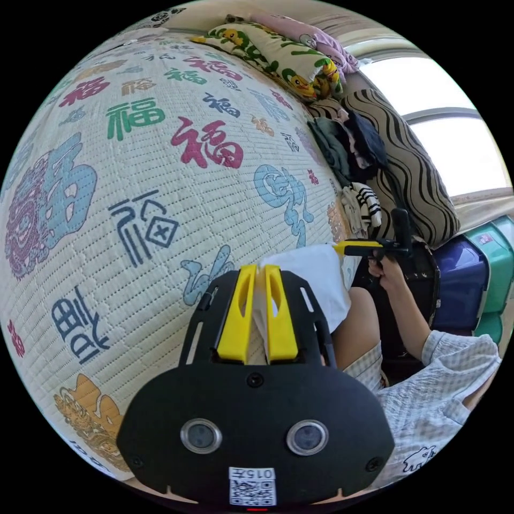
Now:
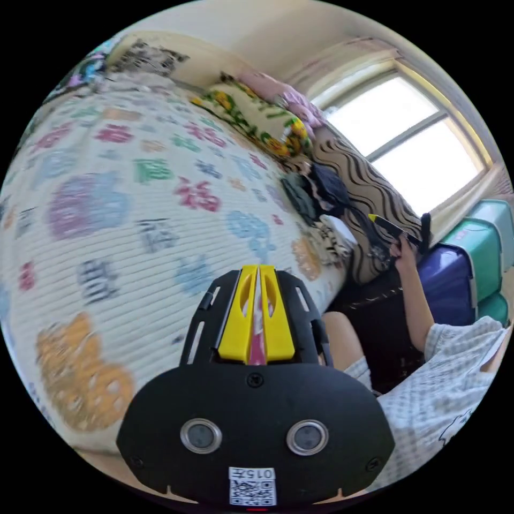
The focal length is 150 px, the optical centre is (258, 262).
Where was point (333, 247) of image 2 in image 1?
[370, 217]
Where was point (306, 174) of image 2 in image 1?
[341, 122]
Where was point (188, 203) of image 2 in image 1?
[194, 156]
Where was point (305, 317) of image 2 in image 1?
on the gripper
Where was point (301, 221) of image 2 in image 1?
[334, 178]
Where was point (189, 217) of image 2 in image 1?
[197, 181]
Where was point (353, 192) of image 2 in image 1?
[391, 154]
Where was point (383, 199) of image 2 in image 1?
[420, 171]
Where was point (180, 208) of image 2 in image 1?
[181, 167]
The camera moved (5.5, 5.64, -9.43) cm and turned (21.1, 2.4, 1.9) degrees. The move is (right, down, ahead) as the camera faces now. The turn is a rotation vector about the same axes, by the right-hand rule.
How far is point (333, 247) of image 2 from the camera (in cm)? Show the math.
Same point in image 1: (370, 217)
Lens distortion: too large to triangulate
Depth by eye ≈ 55.0 cm
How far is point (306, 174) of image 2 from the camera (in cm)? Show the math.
Same point in image 1: (341, 122)
Lens distortion: too large to triangulate
Depth by eye ≈ 67.4 cm
